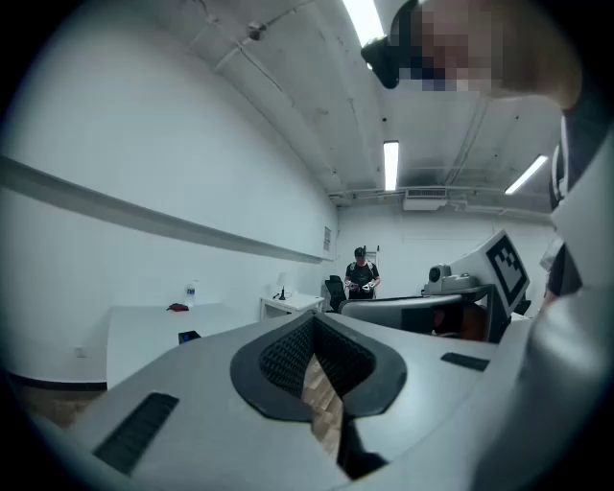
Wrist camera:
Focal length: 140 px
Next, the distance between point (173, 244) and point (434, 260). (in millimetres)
4014 mm.
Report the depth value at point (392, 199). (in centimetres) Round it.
297 cm.
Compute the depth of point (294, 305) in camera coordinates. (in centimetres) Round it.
147 cm.
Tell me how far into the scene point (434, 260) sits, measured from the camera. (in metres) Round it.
2.49 m.
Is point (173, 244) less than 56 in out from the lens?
Yes.
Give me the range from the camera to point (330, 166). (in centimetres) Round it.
202 cm.
